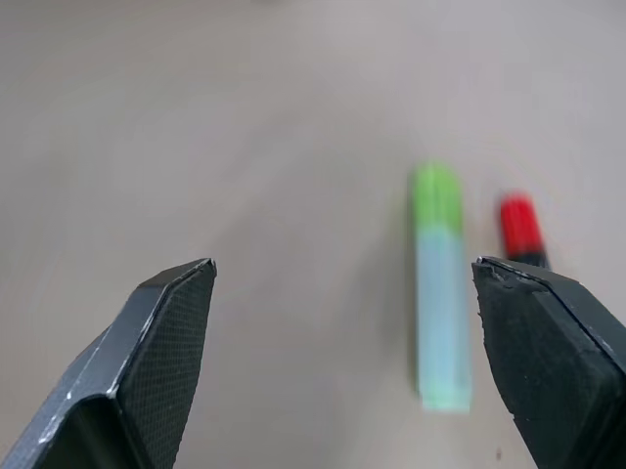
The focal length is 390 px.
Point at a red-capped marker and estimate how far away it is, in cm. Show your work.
Location: (520, 226)
Opposite edges: (502, 238), (540, 229)
Span in pixels = √((540 − 502)² + (238 − 229)²) = 39 px
True span ≈ 1.9 cm
Distance from the camera = focal length × true span ÷ span in pixels = 390 × 1.9 ÷ 39 = 19.0 cm
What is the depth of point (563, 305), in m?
0.067
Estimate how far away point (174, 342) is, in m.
0.073
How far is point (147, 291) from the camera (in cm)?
7.3
